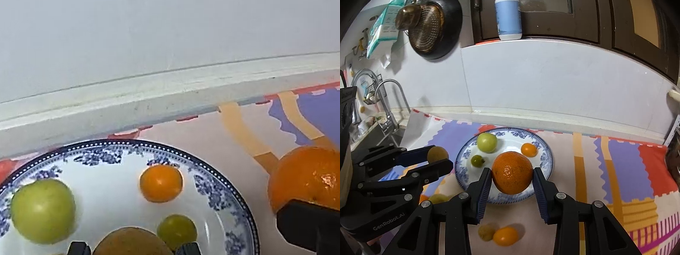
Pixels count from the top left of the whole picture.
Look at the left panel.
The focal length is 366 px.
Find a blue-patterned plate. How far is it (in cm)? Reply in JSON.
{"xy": [225, 209], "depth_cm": 29.0}
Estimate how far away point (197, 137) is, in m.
0.37
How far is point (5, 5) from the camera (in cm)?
26.6
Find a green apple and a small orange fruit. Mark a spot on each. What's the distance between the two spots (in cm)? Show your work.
Green apple: pixel (42, 212), depth ≈ 24.9 cm
Small orange fruit: pixel (160, 183), depth ≈ 29.5 cm
Gap in the image plane ≈ 8.8 cm
Depth gap = 29.5 − 24.9 = 4.6 cm
Straight-line distance = √(gap in the image plane² + depth gap²) = √(8.8² + 4.6²) = 9.9 cm
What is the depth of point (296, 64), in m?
0.42
